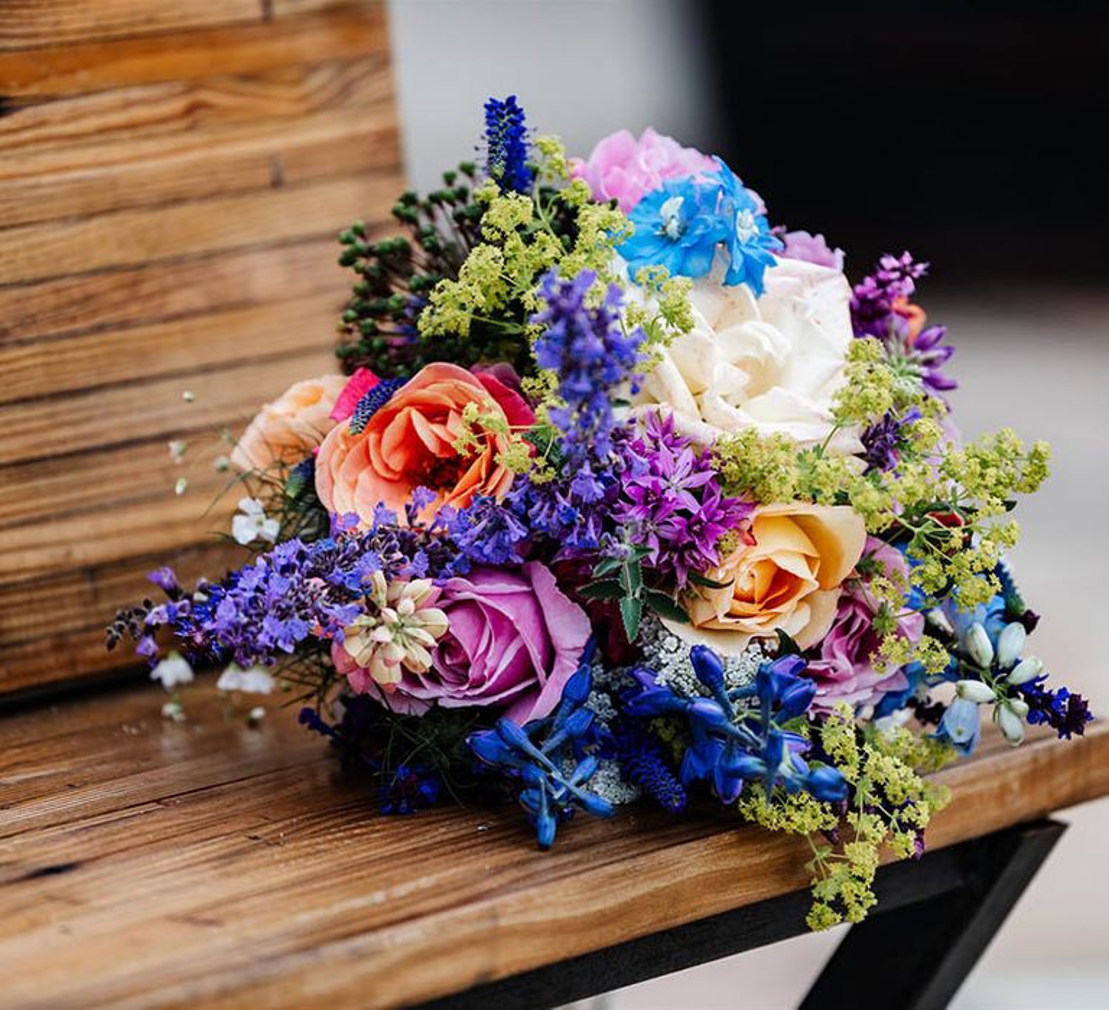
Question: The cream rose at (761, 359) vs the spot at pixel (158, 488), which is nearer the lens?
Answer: Pretty sure it's the cream rose at (761, 359).

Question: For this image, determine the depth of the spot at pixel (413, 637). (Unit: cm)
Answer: Estimated at 72.9 cm.

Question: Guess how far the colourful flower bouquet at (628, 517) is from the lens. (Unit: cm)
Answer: Depth: 72.9 cm.

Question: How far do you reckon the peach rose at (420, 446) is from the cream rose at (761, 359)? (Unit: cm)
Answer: approx 11.5 cm

